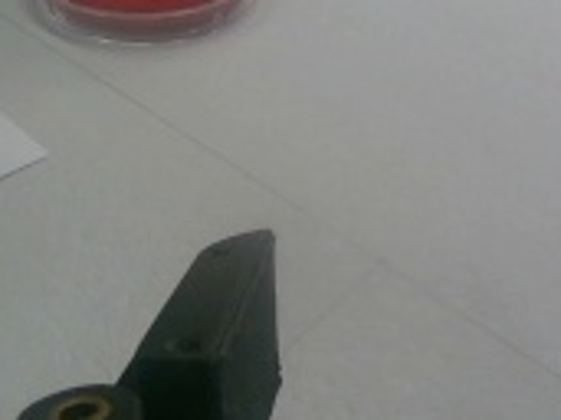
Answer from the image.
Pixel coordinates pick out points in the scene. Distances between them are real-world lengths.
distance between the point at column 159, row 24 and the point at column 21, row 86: 4.8 cm.
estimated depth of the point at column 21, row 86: 23.3 cm.
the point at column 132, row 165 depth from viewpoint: 20.7 cm.
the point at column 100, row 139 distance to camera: 21.6 cm.
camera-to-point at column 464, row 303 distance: 17.2 cm.
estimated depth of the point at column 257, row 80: 23.9 cm.
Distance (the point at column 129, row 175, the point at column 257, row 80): 5.8 cm.
